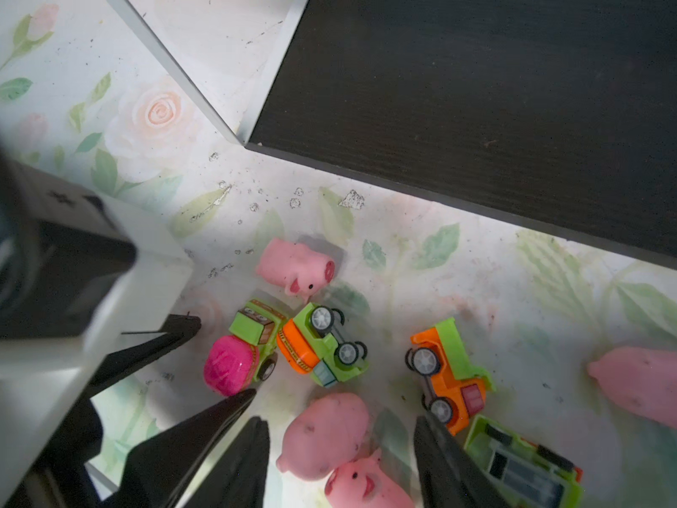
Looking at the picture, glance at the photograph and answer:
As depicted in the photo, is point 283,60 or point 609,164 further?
point 283,60

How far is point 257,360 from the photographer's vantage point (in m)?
0.156

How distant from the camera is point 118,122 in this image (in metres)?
0.255

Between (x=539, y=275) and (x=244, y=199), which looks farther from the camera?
(x=244, y=199)

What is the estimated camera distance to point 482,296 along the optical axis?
0.170m

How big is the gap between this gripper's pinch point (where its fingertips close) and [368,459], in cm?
7.9

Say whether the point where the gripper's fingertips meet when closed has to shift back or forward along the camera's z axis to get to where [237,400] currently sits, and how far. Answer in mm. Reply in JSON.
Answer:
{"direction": "forward", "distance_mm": 32}

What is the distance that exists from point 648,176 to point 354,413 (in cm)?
19.9

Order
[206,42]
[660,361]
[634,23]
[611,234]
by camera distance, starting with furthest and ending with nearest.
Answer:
[206,42] > [634,23] > [611,234] > [660,361]

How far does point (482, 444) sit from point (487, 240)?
0.104 m

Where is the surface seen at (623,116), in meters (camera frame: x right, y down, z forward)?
(0.164, -0.074, 0.169)

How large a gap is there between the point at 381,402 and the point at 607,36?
0.817ft

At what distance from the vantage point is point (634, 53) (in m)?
0.176

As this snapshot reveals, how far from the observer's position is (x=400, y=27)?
211mm

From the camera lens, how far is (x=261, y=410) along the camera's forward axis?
0.578 feet

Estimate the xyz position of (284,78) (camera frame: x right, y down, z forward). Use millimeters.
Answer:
(-41, -124, 219)

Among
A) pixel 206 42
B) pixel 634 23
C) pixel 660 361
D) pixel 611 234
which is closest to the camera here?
pixel 660 361

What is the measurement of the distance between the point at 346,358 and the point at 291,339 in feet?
0.106

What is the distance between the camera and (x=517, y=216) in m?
0.171

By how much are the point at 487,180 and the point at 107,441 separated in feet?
0.971

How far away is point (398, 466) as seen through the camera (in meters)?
0.157

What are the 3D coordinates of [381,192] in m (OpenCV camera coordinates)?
(0.029, -0.038, 0.196)

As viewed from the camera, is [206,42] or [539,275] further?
[206,42]

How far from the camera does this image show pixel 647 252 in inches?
6.19

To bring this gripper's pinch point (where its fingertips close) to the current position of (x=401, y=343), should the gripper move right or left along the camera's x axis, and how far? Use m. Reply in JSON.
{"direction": "right", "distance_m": 0.039}

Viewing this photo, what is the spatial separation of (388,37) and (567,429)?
0.253 m

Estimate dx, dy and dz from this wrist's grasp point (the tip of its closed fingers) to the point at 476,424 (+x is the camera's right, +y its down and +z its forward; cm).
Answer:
(6.2, 1.7, 3.2)
